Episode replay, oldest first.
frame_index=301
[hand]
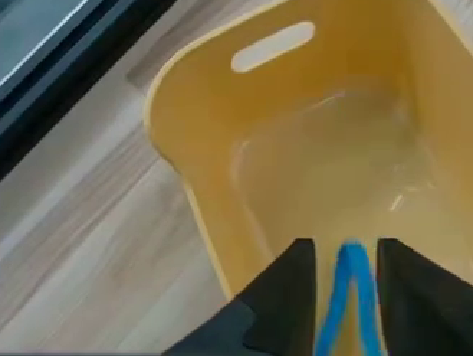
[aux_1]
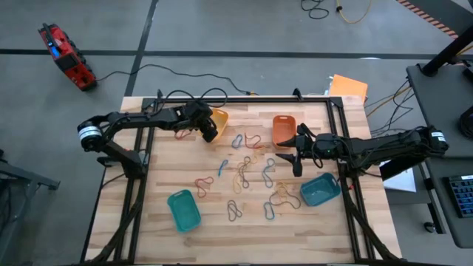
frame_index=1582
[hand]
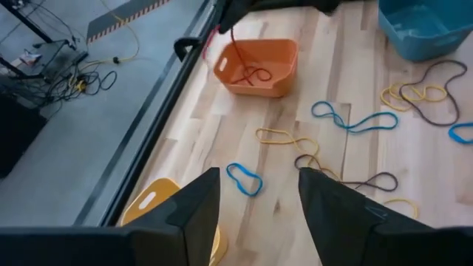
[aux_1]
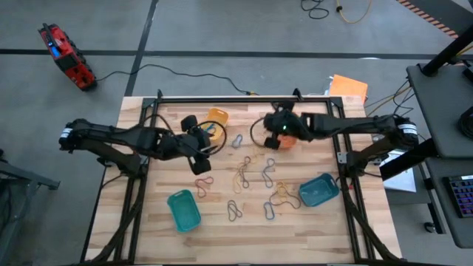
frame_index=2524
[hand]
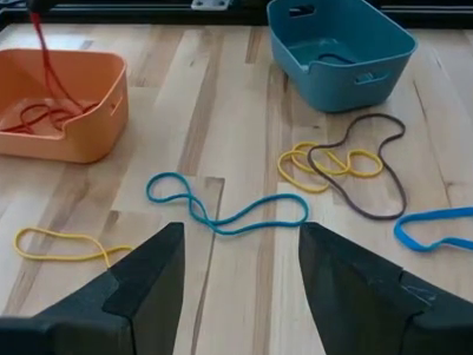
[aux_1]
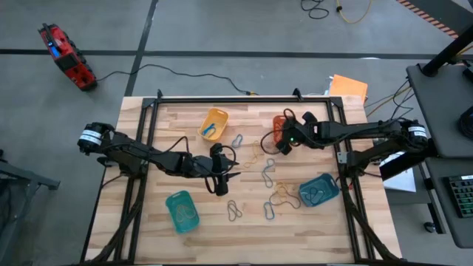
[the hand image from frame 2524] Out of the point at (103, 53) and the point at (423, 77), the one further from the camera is the point at (423, 77).
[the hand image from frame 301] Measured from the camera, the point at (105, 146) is nine inches away.
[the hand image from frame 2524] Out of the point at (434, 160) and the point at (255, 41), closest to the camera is the point at (434, 160).
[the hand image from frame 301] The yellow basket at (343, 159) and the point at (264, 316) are five inches apart.
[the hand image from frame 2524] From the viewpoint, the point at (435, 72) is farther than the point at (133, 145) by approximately three inches.
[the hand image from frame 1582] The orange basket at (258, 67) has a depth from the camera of twenty inches.
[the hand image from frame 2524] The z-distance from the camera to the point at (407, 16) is nineteen inches.
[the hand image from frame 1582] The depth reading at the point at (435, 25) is seventeen inches.
